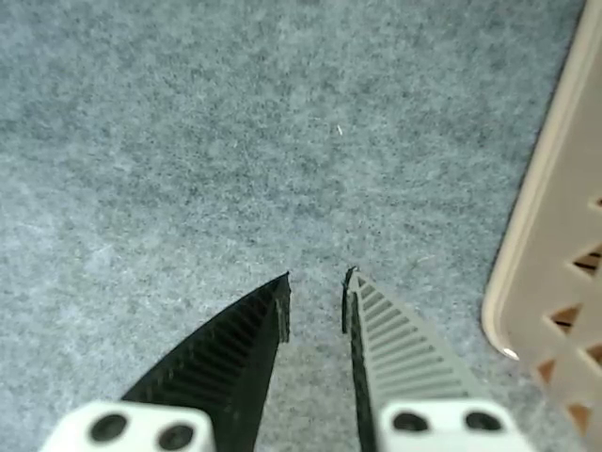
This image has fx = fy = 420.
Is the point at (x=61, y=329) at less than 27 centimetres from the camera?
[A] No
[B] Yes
[B] Yes
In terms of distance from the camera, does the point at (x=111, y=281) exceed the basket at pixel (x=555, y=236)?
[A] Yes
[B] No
[A] Yes
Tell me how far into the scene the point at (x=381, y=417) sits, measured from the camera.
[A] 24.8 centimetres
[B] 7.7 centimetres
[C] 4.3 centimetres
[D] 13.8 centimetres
[B] 7.7 centimetres
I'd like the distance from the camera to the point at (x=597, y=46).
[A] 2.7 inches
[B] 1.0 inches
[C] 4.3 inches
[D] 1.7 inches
[C] 4.3 inches
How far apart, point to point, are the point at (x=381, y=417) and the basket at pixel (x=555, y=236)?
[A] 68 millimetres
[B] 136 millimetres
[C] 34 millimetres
[A] 68 millimetres
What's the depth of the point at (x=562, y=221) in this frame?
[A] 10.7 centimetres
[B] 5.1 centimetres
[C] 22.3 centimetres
[A] 10.7 centimetres
